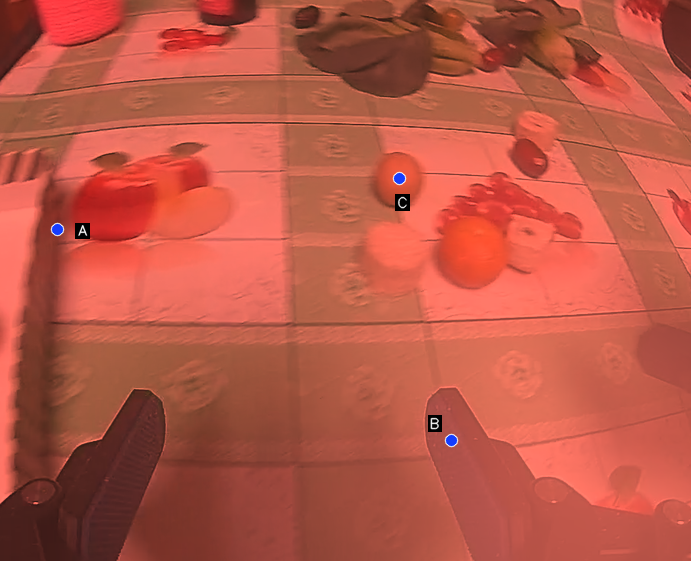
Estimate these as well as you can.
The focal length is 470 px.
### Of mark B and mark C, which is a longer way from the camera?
mark C

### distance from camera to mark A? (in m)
0.202

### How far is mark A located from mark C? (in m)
0.173

